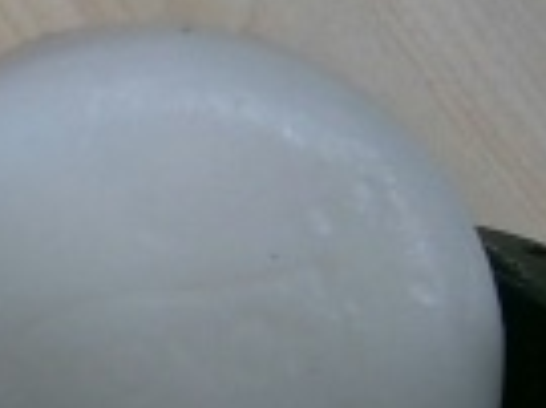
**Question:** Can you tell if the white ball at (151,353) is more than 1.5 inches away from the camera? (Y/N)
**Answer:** Y

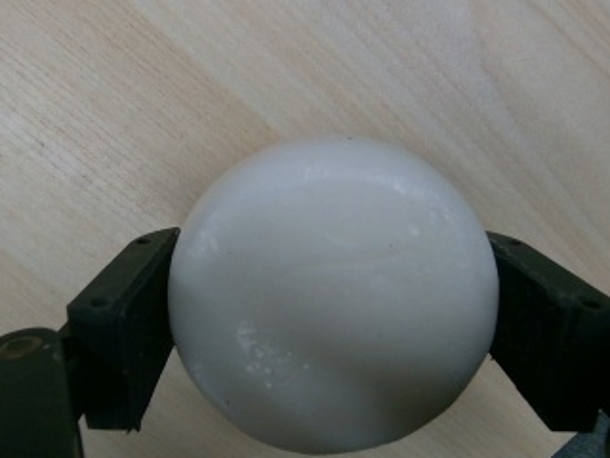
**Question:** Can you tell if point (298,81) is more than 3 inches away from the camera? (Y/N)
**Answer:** Y

